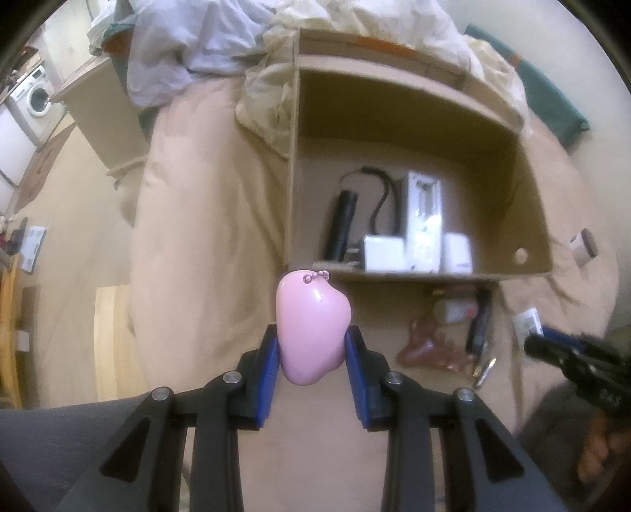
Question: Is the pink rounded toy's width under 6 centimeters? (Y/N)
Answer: Y

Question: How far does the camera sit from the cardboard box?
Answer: 20.7 centimeters

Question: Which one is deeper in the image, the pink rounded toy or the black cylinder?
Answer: The black cylinder

